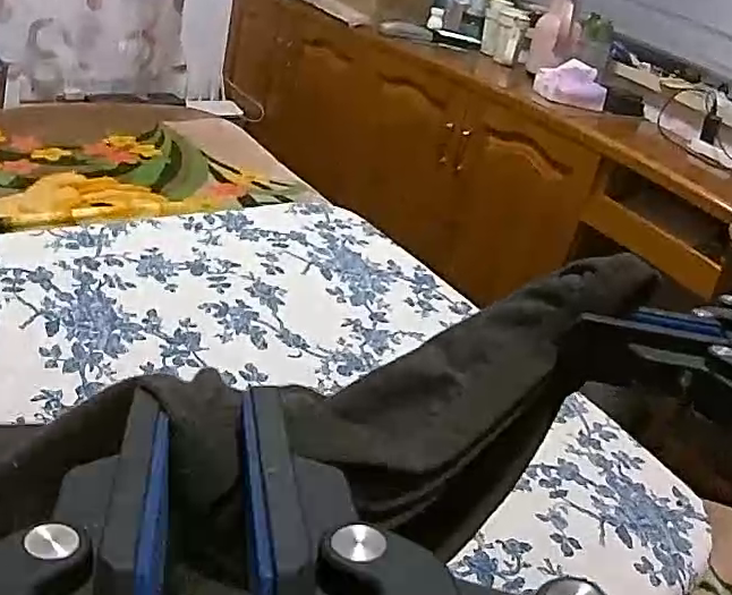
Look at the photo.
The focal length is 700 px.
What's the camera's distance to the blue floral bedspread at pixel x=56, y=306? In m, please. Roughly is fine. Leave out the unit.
0.4
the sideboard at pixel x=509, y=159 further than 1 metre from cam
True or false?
True
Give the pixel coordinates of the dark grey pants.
x=407, y=431
